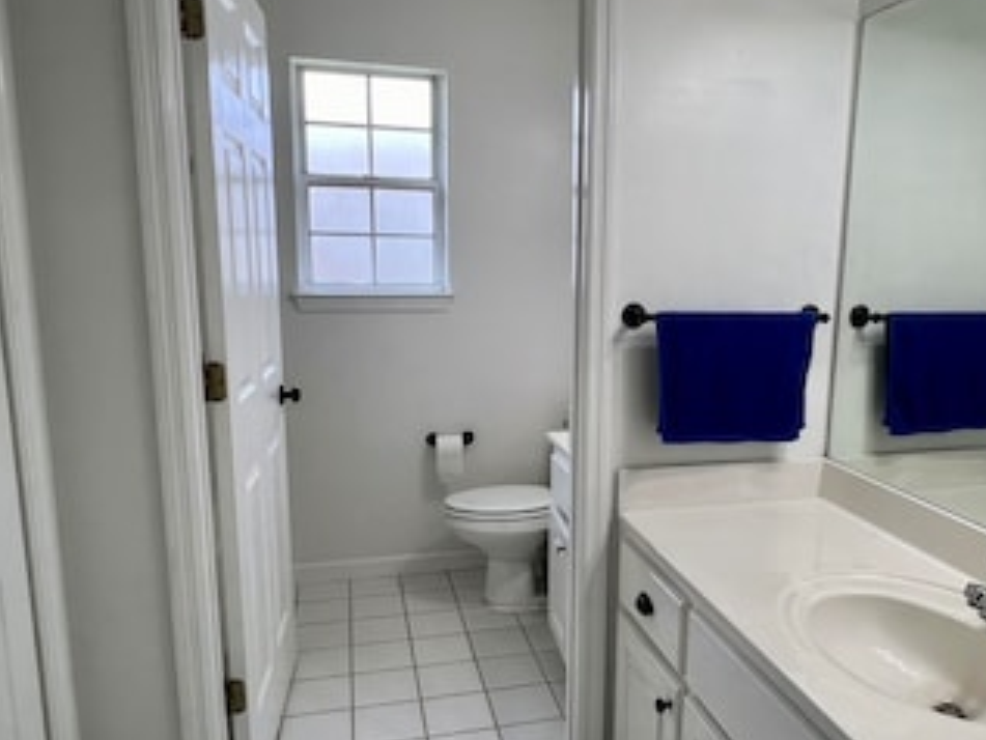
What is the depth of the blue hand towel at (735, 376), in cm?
175.7
